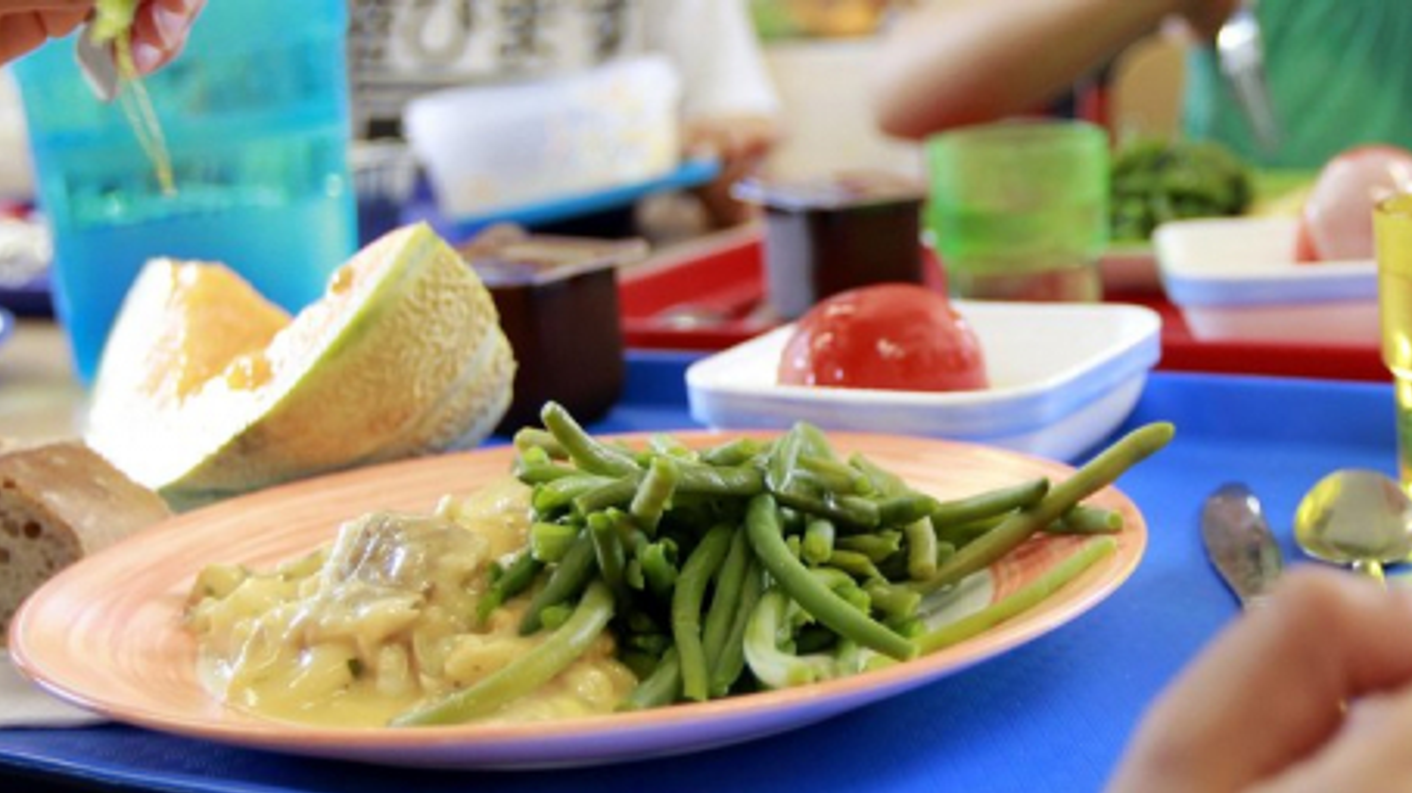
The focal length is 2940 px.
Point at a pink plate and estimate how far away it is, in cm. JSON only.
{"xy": [163, 685], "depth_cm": 61.5}
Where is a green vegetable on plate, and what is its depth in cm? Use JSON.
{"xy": [760, 561], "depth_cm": 62.6}
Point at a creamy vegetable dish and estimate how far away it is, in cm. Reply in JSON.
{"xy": [387, 623], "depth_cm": 60.8}
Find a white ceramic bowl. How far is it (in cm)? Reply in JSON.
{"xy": [1015, 408], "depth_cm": 76.2}
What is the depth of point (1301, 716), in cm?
43.7
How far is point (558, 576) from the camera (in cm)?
61.8
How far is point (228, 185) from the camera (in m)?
0.980
